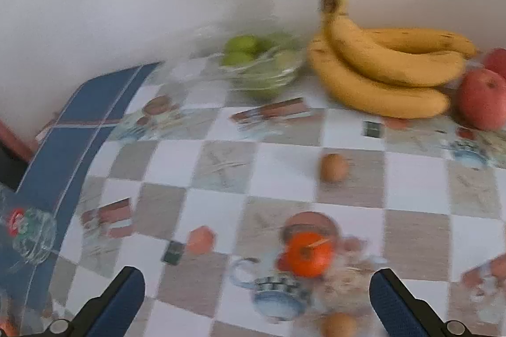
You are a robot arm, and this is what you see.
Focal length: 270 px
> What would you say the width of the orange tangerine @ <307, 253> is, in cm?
I'd say 3.8 centimetres.
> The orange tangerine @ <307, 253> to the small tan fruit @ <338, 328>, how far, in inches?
roughly 2.5 inches
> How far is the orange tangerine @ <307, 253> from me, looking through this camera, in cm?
That's 19.8 centimetres.
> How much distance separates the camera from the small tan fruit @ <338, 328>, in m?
Approximately 0.176 metres.
